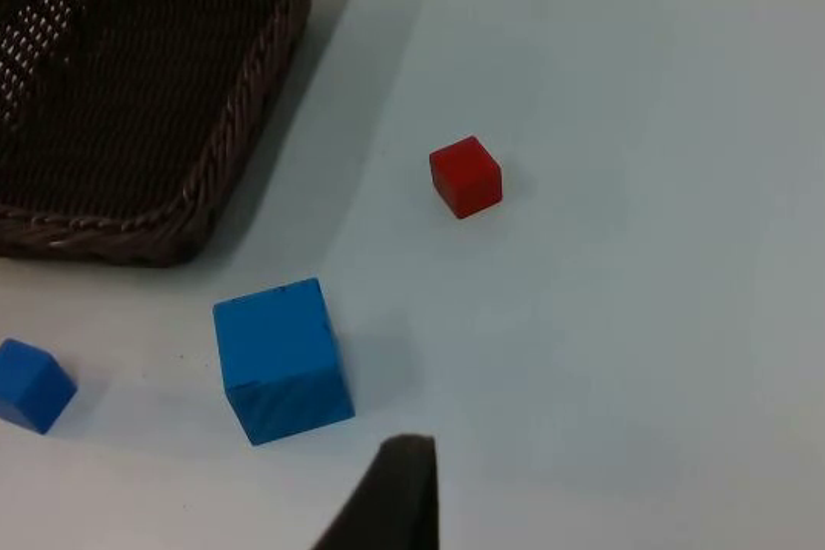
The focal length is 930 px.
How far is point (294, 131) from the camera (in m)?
0.570
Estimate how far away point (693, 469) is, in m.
0.415
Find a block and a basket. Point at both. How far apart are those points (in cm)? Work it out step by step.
Block: at (279, 348), depth ≈ 40.8 cm
Basket: at (148, 10), depth ≈ 64.7 cm
Difference in the image plane ≈ 24.9 cm
Depth difference = 64.7 - 40.8 = 23.9 cm
Straight-line distance = √(difference in the image plane² + depth difference²) = √(24.9² + 23.9²) = 34.5 cm
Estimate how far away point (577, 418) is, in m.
0.434
